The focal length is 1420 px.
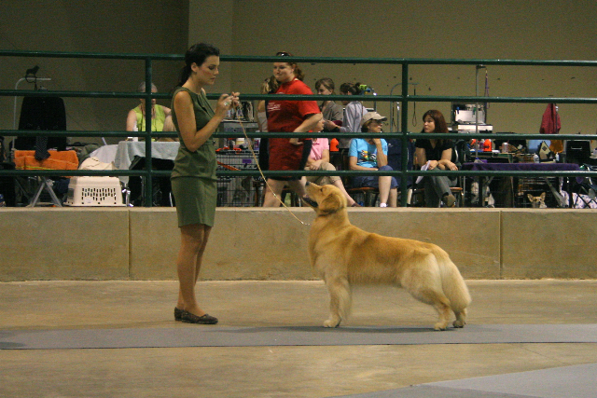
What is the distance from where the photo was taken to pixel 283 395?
22.0 ft

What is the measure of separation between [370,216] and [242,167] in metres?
5.80

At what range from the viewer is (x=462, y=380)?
7.19 meters

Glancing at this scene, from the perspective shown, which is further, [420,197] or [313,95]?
[420,197]

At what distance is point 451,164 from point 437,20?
20.1m

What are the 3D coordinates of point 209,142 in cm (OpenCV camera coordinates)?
(-63, -40, 1011)

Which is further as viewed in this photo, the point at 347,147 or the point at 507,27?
the point at 507,27

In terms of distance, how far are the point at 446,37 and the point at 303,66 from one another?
4.35m

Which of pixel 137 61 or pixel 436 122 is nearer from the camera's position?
pixel 436 122

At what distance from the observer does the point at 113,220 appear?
13.4 m

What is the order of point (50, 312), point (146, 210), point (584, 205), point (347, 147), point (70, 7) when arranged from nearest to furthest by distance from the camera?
point (50, 312) < point (146, 210) < point (347, 147) < point (584, 205) < point (70, 7)

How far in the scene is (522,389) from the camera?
6.85 metres

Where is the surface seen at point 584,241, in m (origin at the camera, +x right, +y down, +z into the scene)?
(2.85, 0.43, 14.18)

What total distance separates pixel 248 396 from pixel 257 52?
93.1ft

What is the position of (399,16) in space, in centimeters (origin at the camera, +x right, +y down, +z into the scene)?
(258, -465, 3619)

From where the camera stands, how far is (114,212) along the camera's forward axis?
43.8 feet

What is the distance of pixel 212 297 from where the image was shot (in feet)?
39.7

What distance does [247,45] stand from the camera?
114ft

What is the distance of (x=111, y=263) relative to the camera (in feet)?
43.9

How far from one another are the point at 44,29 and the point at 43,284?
21026mm

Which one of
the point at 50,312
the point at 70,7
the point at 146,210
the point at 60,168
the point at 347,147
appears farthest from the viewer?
the point at 70,7

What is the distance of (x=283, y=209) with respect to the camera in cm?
1370

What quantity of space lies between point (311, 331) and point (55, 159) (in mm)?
7215
